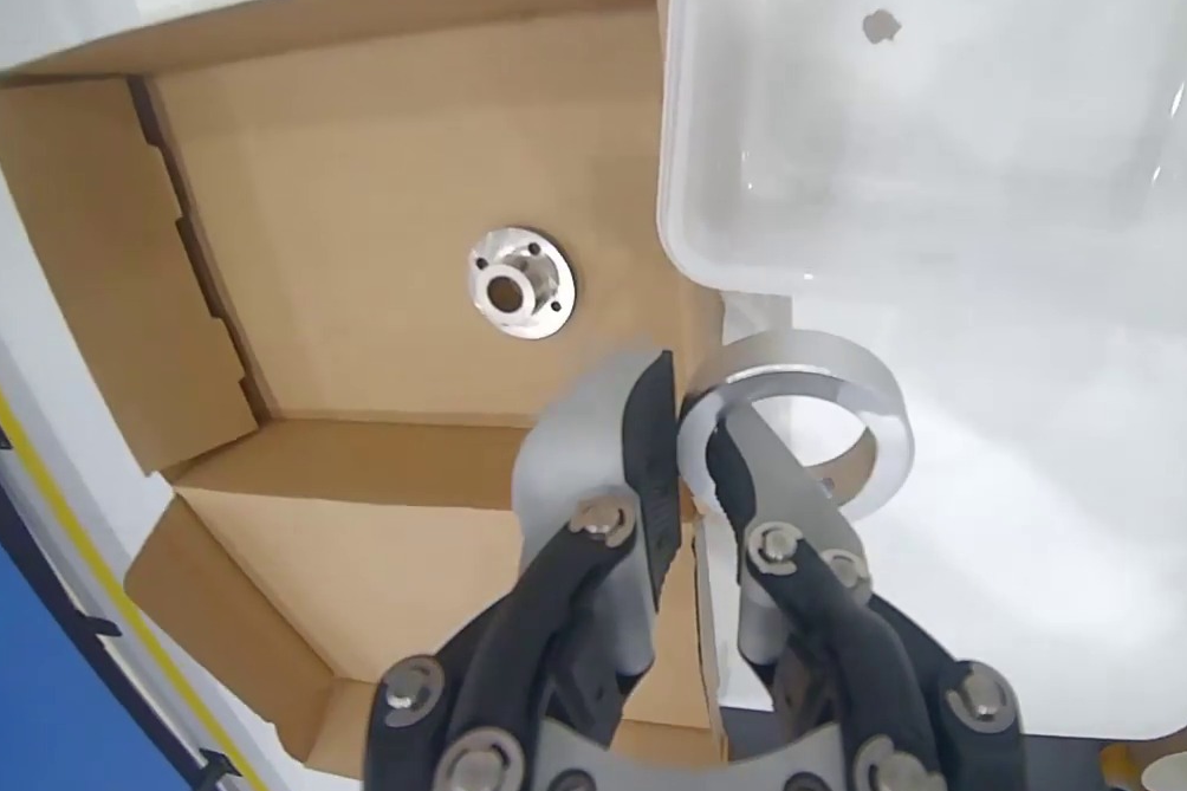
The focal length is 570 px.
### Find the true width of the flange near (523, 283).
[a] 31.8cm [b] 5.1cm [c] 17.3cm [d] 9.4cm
b

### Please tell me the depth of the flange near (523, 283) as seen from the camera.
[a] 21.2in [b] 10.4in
b

